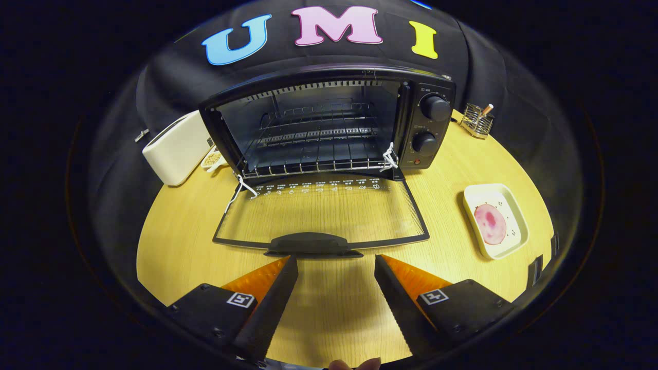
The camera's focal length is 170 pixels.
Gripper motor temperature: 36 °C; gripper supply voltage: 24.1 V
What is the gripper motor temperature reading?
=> 36 °C
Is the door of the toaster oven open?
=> Yes, it is open.
Estimate how far from the lens pixel (340, 278) is. Answer in a sentence.
=> Judging by eye, pixel (340, 278) is 17.9 cm from the camera.
Determine the distance from pixel (456, 253) to the table @ (333, 303). Answer in a sentence.
=> distance from pixel (456, 253) to the table @ (333, 303) is roughly 18.3 cm
Which is farther from the spot the photo was taken from, the table @ (333, 303) or the black toaster oven @ (432, 128)? Answer in a sentence.
=> Of the table @ (333, 303) and the black toaster oven @ (432, 128), the camera is farther from the black toaster oven.
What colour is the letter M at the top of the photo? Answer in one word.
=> Pink
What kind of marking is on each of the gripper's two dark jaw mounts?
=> Each one has a small square black-and-white marker on it.
